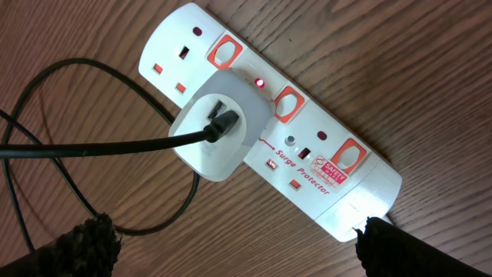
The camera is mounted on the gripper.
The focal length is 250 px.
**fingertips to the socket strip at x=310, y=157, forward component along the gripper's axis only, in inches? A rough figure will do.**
3 inches

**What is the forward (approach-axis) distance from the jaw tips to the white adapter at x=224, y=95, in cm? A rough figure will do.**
7 centimetres

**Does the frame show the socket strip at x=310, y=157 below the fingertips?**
no

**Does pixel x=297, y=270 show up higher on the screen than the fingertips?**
no

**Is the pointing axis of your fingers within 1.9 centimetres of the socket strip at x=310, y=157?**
no

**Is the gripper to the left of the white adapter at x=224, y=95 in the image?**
no

